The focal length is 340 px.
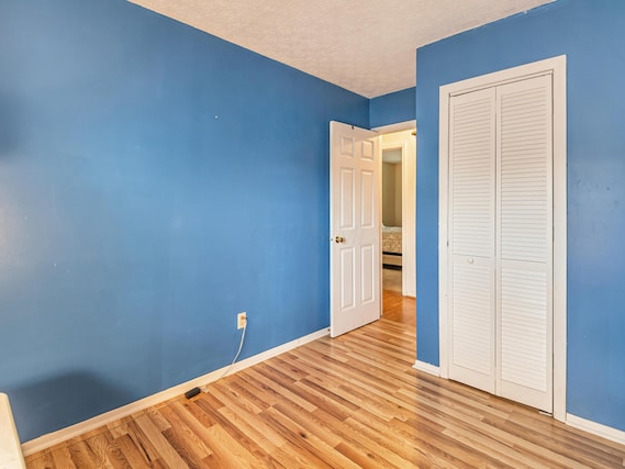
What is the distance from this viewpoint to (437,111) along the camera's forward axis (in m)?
2.51

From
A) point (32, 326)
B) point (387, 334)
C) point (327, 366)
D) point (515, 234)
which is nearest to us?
point (32, 326)

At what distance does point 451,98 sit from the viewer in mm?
2434

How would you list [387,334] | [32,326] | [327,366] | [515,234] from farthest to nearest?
[387,334] → [327,366] → [515,234] → [32,326]

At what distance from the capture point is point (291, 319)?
10.2ft

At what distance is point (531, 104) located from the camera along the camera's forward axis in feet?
6.85

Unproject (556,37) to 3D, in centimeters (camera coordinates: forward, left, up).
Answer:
(199, -143, 115)

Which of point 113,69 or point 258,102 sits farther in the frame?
point 258,102

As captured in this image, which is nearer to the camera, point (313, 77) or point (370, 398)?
point (370, 398)

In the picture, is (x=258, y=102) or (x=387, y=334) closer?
(x=258, y=102)

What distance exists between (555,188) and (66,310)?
9.40 feet

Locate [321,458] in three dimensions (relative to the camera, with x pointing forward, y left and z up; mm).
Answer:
(1738, -46, -1133)

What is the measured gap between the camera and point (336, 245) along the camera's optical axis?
3.28 metres

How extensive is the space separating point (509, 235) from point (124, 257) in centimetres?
242

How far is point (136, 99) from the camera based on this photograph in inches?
83.7

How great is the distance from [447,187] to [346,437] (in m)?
1.76

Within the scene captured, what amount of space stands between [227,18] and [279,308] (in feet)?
7.19

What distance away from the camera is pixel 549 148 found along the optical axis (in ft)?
6.63

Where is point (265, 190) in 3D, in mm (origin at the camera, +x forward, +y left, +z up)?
(2847, 388, 363)

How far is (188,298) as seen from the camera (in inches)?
94.4

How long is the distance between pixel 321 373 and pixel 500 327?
1.31 meters

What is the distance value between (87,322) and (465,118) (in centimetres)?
271

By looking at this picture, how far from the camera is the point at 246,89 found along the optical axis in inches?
105
